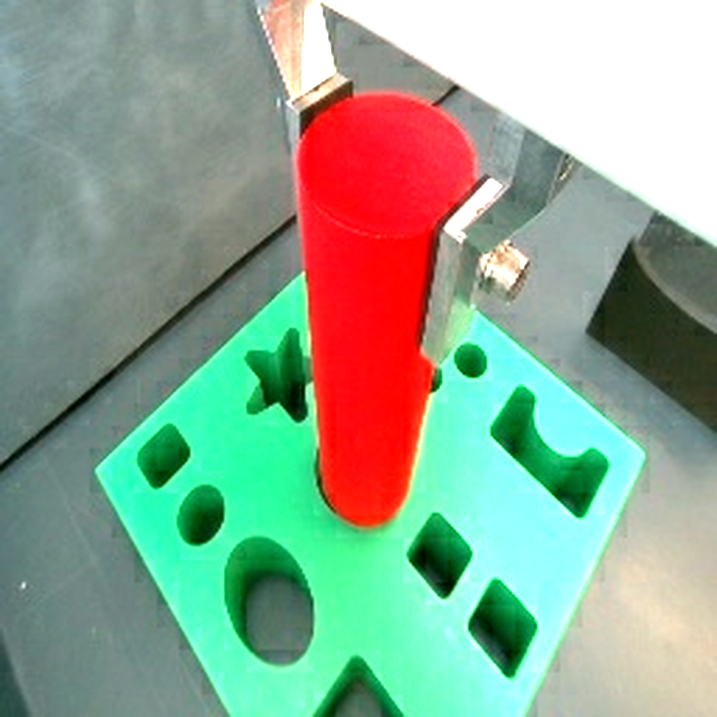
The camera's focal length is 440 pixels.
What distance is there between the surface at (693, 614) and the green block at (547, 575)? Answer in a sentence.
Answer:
A string stretched from the surface at (693, 614) to the green block at (547, 575) would measure 11.4 cm.
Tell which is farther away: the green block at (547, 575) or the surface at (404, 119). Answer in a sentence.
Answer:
Of the green block at (547, 575) and the surface at (404, 119), the more remote from the camera is the green block at (547, 575).
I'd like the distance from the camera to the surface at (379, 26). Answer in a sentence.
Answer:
The z-distance from the camera to the surface at (379, 26) is 8.1 cm.
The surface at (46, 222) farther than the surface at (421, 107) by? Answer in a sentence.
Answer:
The additional distance from the camera to the surface at (46, 222), beyond the surface at (421, 107), is 17.7 cm.
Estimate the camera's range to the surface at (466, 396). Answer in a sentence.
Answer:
Looking through the camera, the surface at (466, 396) is about 27.4 cm away.
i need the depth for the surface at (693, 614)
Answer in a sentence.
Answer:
The picture puts the surface at (693, 614) at a depth of 26.1 cm.
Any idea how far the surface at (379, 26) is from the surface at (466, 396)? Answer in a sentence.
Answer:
Measured point to point, the surface at (379, 26) and the surface at (466, 396) are 21.4 cm apart.
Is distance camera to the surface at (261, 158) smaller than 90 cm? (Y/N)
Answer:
Y
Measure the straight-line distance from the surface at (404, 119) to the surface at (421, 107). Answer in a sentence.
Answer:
The straight-line distance between the surface at (404, 119) and the surface at (421, 107) is 0.7 cm.
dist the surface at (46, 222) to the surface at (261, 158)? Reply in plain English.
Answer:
Straight-line distance, the surface at (46, 222) to the surface at (261, 158): 17.9 cm.
